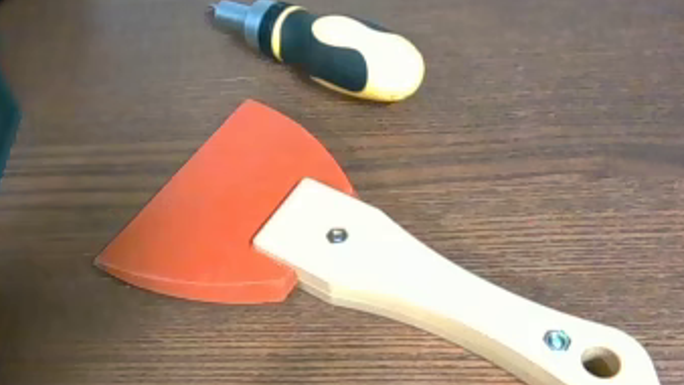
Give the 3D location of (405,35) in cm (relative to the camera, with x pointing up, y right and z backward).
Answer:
(7.3, 2.8, -31.9)

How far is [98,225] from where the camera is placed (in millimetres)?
254

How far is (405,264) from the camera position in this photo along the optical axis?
8.52 inches

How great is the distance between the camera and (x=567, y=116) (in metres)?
0.28

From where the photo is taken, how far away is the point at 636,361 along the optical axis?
0.635 ft

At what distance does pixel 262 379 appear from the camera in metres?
0.21

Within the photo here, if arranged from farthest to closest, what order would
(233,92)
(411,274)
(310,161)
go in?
(233,92) > (310,161) > (411,274)

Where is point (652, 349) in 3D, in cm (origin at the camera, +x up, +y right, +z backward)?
(-5.0, 9.7, -21.4)

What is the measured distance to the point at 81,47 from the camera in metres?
0.33

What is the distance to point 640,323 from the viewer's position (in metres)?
0.22

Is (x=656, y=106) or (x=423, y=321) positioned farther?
(x=656, y=106)

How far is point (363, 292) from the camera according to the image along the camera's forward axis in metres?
0.21

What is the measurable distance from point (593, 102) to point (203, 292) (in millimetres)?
177

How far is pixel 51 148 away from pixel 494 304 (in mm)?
200

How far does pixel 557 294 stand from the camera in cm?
22.8

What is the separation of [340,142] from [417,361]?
0.333 ft

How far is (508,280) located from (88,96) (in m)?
0.21

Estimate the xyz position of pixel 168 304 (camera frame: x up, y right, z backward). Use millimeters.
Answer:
(-41, -63, -230)

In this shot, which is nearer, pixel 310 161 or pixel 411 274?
pixel 411 274

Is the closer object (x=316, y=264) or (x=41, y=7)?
(x=316, y=264)

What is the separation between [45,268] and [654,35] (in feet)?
0.91

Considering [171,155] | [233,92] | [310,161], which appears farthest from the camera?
[233,92]

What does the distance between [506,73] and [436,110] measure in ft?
0.12
